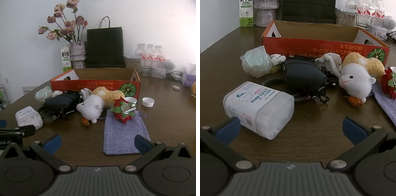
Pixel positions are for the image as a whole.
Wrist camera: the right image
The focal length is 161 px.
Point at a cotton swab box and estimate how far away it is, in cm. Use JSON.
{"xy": [258, 108], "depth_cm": 19.1}
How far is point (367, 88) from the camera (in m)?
0.257
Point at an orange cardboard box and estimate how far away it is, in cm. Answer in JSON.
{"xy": [325, 41], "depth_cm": 35.6}
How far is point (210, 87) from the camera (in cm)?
29.8
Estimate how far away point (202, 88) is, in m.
0.293
